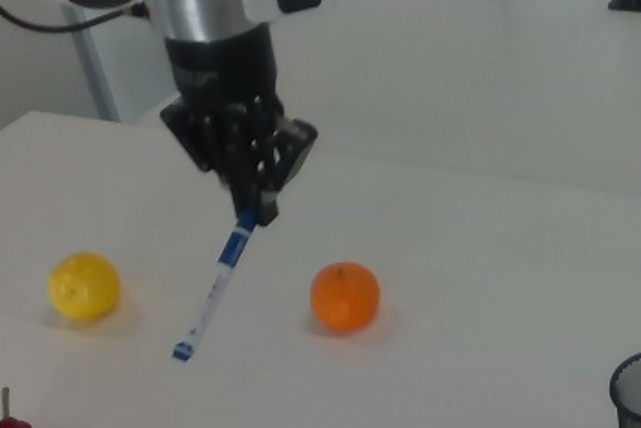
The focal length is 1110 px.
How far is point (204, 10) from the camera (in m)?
0.760
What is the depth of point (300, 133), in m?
0.840
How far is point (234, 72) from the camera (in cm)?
80.0
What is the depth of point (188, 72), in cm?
80.0
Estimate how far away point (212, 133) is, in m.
0.855
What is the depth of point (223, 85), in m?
0.802
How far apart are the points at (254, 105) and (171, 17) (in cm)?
9.4
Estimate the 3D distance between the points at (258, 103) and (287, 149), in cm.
4.0
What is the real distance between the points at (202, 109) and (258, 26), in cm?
8.6
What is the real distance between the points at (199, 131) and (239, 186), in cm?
5.4
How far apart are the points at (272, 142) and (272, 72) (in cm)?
6.8
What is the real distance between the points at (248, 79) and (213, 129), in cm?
6.5
